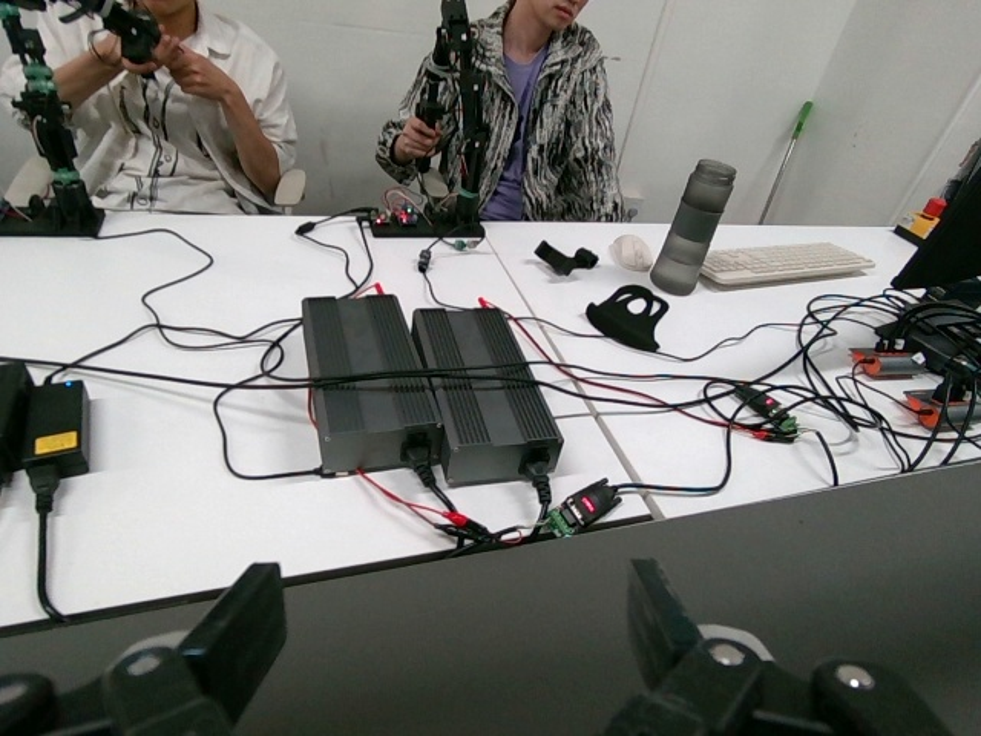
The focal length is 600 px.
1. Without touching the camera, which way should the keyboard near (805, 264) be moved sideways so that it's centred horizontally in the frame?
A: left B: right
A
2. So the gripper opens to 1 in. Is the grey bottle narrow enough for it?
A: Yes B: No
B
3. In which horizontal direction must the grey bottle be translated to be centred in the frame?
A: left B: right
A
